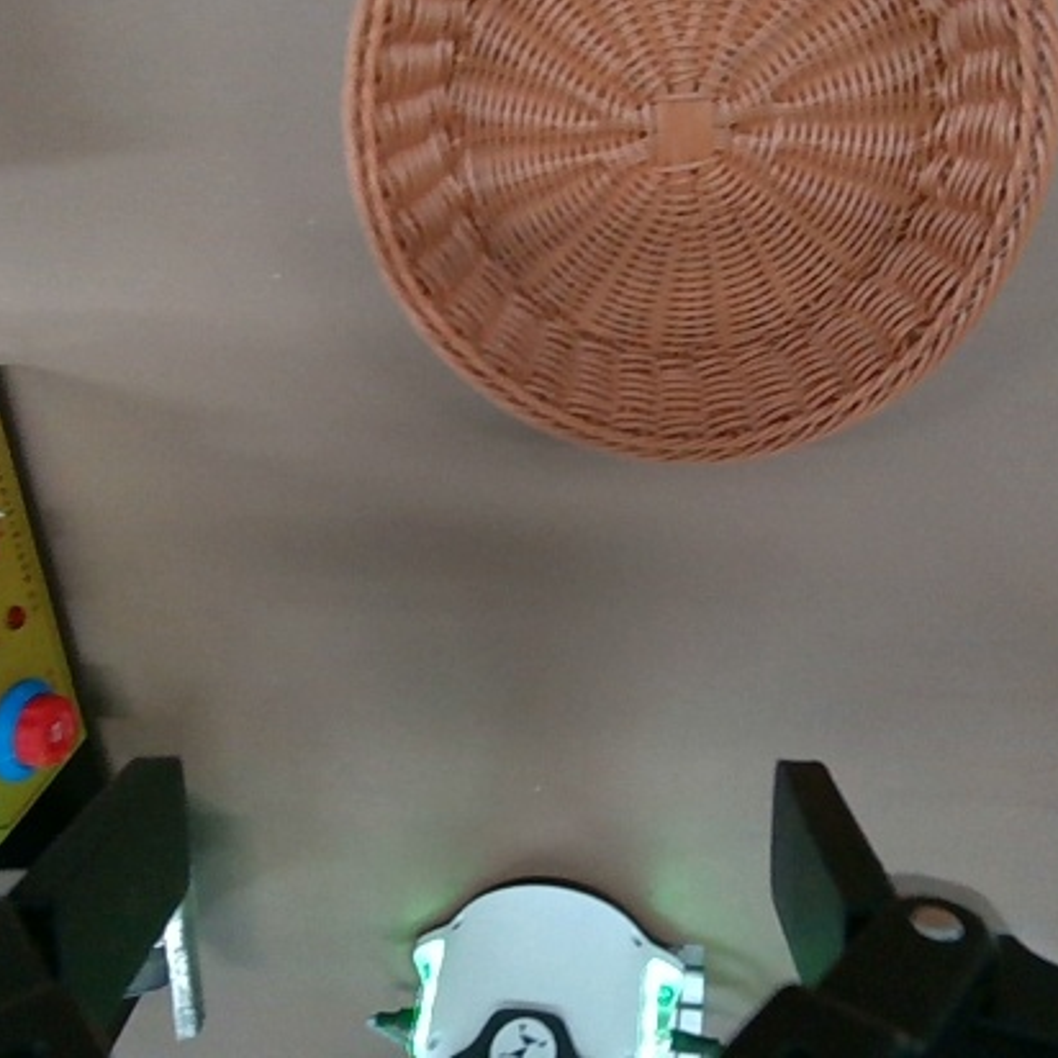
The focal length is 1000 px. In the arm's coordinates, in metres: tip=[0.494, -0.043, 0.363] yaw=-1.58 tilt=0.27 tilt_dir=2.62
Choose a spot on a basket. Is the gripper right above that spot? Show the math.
Basket: pixel (704, 96)
Where the gripper would land: (626, 284)
Offset right in the image ~ 0.033 m
Offset up in the image ~ 0.086 m
Image right, in the arm's axes = (cos(yaw), sin(yaw)) = (cos(-1.58), sin(-1.58)) = (-0.009, -1.000)
Image up, in the arm's axes = (-sin(yaw), cos(yaw)) = (1.000, -0.009)
Move = offset right * image right + offset up * image up = 0.033 * (-0.009, -1.000) + 0.086 * (1.000, -0.009) = (0.086, -0.034) m
Goal = tip + move = (0.494, -0.043) + (0.086, -0.034) = (0.580, -0.077) m
Distance to move = sqrt(0.086**2 + (-0.034)**2) = 0.092 m
Lined up (within 0.02 m)? 0.092 >= 0.02, so no
